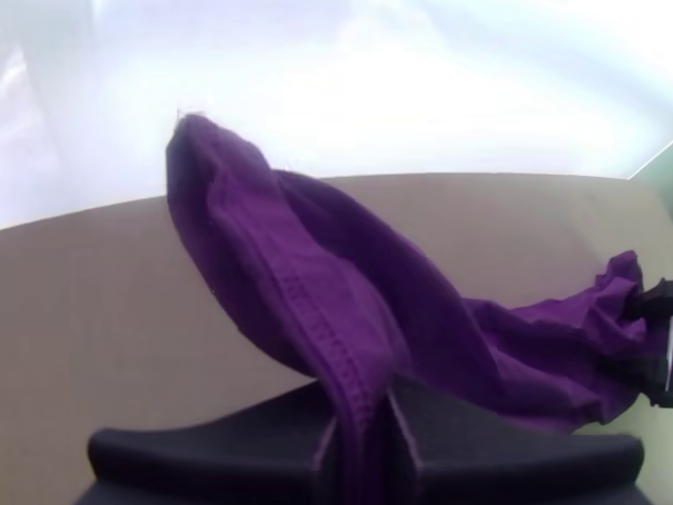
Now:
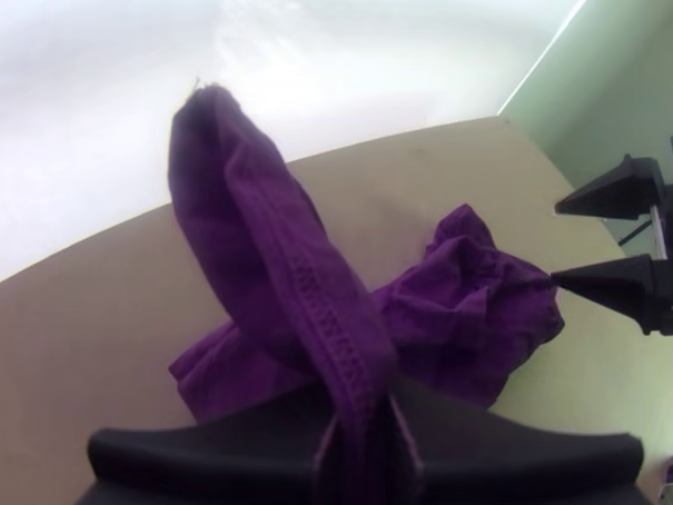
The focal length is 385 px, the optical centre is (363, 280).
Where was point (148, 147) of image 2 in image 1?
[375, 122]
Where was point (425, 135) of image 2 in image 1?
[594, 183]
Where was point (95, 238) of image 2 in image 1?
[343, 186]
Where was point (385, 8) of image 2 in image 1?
[585, 65]
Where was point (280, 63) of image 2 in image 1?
[500, 88]
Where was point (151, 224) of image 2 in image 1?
[397, 191]
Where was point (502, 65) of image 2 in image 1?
[646, 134]
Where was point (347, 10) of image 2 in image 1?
[561, 59]
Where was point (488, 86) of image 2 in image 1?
[631, 150]
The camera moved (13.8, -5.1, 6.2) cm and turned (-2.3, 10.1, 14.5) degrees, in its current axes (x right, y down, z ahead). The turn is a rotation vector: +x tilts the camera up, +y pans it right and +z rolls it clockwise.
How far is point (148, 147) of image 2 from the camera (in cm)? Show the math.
Match in image 1: (375, 122)
Lens distortion: too large to triangulate
Depth by eye ≈ 39.0 cm
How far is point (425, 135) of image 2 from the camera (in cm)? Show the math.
Match in image 1: (594, 183)
Lens distortion: too large to triangulate
Depth by eye ≈ 51.8 cm
